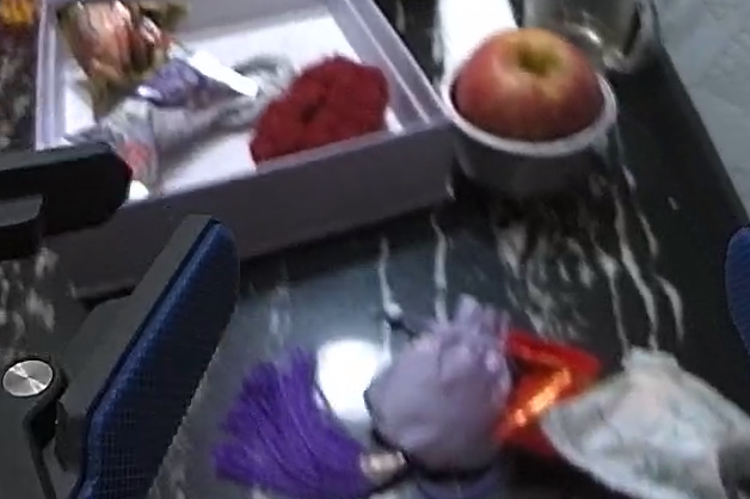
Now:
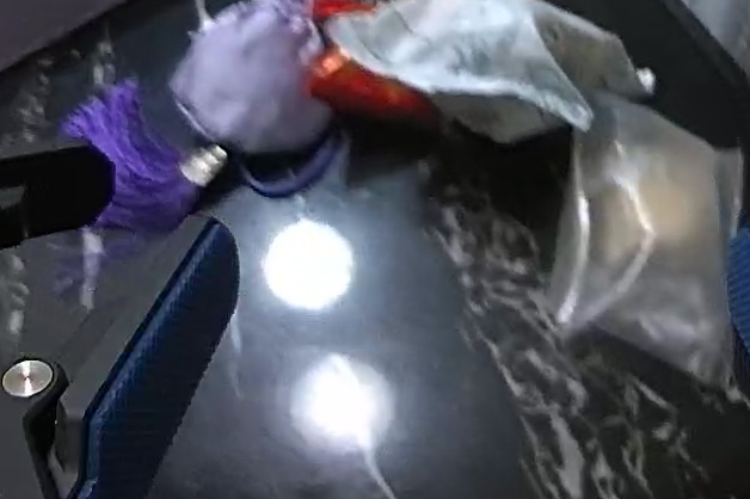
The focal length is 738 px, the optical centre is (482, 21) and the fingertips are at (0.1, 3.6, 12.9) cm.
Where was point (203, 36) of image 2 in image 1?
[403, 352]
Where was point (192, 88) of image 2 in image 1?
[384, 400]
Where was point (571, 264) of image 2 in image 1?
out of view
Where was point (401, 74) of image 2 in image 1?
[591, 464]
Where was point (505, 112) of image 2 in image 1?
out of view
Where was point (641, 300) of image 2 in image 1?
out of view
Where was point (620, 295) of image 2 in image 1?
out of view
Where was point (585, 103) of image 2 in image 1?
out of view
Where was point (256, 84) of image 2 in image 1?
[450, 417]
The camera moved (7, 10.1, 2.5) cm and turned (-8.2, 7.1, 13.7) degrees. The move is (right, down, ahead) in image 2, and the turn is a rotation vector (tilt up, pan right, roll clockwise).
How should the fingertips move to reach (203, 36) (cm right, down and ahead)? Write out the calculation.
Same point in image 1: (403, 352)
Lens distortion: too large to triangulate
Estimated depth: about 27.3 cm
Right of the camera: about -10.9 cm
Down from the camera: about 0.6 cm
From the fingertips = (right, down, depth) - fingertips = (-10.9, 0.6, 27.3) - (0.1, 3.6, 12.9) = (-11.0, -3.0, 14.4) cm
Between the fingers? no
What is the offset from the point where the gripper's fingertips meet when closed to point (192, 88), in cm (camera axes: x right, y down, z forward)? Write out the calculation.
Same point in image 1: (384, 400)
Lens distortion: too large to triangulate
Estimated depth: about 26.5 cm
Right of the camera: about -11.0 cm
Down from the camera: about 2.6 cm
From the fingertips = (right, down, depth) - fingertips = (-11.0, 2.6, 26.5) - (0.1, 3.6, 12.9) = (-11.1, -1.0, 13.6) cm
Between the fingers? no
